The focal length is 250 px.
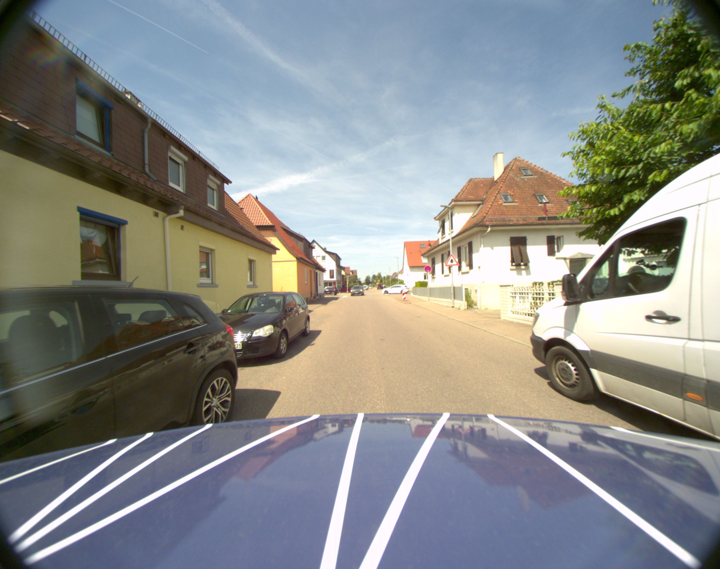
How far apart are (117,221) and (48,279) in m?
1.74

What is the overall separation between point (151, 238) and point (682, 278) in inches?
355

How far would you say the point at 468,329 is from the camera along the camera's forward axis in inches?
366

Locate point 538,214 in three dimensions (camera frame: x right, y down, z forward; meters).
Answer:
(10.20, -4.18, 14.56)

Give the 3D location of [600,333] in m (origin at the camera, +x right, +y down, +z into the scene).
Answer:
(2.61, 0.50, 2.76)

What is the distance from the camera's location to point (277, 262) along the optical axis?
20317 millimetres

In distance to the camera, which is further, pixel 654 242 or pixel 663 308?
pixel 654 242

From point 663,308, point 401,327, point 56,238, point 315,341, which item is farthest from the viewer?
point 401,327

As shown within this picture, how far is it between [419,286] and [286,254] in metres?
14.1

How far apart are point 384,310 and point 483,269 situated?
6.33 meters

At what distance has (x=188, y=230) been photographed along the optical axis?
7669mm

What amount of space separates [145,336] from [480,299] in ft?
48.1

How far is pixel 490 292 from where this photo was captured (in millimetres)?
14086

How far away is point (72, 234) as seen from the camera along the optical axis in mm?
4588

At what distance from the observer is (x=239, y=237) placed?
33.9ft

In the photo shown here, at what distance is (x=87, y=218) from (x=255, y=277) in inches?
300

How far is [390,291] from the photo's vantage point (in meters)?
40.4

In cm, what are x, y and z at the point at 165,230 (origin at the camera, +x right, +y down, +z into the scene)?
(-526, -153, 680)

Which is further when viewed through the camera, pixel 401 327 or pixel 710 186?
pixel 401 327

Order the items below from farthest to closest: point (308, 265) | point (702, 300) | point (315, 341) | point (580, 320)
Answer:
point (308, 265)
point (315, 341)
point (580, 320)
point (702, 300)

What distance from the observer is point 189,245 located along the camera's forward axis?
25.2 ft

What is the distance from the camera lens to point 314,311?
17502 millimetres

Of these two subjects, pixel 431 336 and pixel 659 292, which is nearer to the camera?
pixel 659 292
